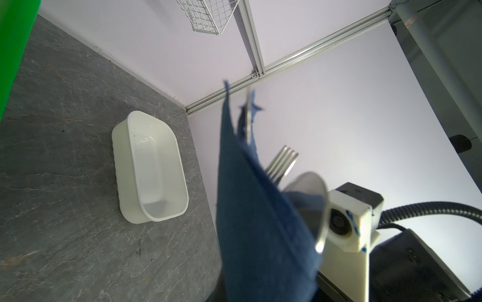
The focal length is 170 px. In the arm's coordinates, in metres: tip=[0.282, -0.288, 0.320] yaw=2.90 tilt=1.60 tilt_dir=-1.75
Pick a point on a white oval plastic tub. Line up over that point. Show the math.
White oval plastic tub: pixel (122, 167)
Where the gripper would land: left of the image
Gap right in the image ≈ -0.025 m, after correcting for the viewing angle (in raw pixels, the point is right of the landing spot)
Gap up in the image ≈ 0.248 m
Image right, in the arm's axes = (cos(yaw), sin(yaw)) = (cos(2.90), sin(2.90)) = (-0.971, 0.239)
Image up, in the arm's axes = (-sin(yaw), cos(yaw)) = (-0.239, -0.971)
Move = gap right · image right + gap up · image up = -0.025 · (-0.971, 0.239) + 0.248 · (-0.239, -0.971) = (-0.035, -0.247) m
Goal = tip + move = (0.282, -0.288) + (-0.035, -0.247) = (0.247, -0.535) m
Length of the move = √((-0.035)² + (-0.247)²) = 0.249 m
Lined up to begin with (within 0.02 m)? 0.249 ≥ 0.02, so no
